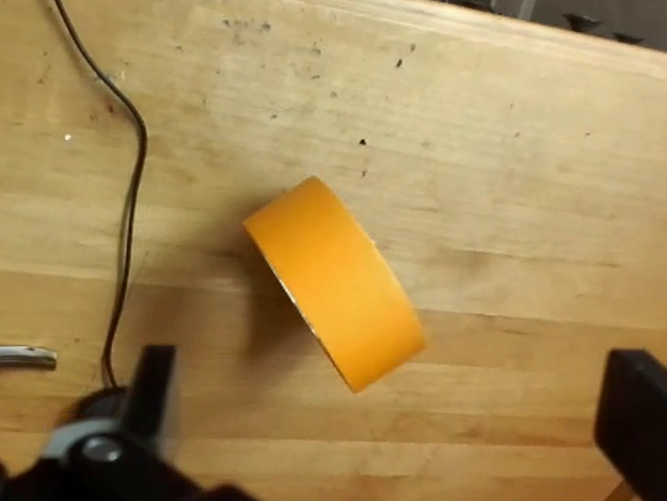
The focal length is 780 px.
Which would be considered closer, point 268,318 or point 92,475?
point 92,475

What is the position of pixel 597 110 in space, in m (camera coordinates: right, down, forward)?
(0.170, -0.091, 0.542)

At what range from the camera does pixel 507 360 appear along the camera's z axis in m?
0.60

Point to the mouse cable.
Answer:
[137,176]

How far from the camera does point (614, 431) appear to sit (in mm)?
160

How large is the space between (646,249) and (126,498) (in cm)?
56.6

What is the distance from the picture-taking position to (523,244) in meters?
0.56

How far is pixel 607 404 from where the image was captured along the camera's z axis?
0.16 m

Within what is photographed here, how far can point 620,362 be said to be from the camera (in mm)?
160

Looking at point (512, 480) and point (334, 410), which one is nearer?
point (334, 410)

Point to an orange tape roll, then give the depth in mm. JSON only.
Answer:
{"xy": [337, 286], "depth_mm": 407}

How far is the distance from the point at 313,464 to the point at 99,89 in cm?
31.4

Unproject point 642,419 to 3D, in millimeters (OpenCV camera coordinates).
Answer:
(56, 31, 149)

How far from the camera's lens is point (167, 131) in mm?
443

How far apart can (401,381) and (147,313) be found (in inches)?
7.80

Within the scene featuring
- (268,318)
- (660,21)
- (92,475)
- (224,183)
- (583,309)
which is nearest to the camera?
(92,475)

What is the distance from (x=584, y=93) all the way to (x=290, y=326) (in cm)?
24.2

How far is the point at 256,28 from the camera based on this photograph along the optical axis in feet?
1.44

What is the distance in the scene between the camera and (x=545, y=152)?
1.773 ft
